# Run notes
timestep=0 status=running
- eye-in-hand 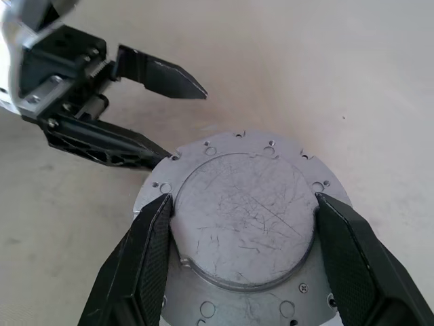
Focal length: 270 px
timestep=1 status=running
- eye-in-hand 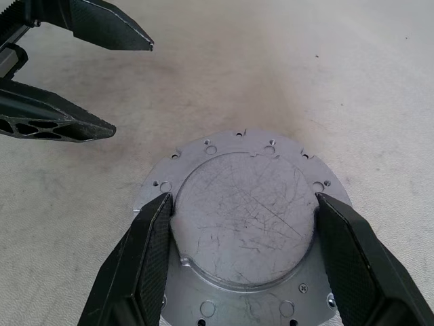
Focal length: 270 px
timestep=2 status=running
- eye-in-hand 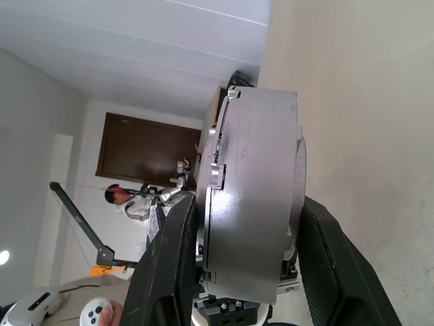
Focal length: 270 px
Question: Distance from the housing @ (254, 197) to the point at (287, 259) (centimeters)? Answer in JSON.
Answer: {"estimate_cm": 2.2}

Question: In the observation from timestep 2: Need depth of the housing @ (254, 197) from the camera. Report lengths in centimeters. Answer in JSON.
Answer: {"estimate_cm": 8.2}

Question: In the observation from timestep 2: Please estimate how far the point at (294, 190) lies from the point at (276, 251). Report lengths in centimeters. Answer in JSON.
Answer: {"estimate_cm": 2.0}

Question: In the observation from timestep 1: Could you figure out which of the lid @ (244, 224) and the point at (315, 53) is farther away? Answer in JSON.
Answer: {"estimate": "point at (315, 53)"}

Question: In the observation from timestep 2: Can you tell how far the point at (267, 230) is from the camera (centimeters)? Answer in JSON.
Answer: {"estimate_cm": 8.3}

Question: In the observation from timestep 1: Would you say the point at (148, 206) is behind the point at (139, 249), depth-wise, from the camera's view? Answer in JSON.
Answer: {"estimate": true}

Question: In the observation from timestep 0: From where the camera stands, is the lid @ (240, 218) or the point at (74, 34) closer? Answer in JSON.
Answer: {"estimate": "lid @ (240, 218)"}

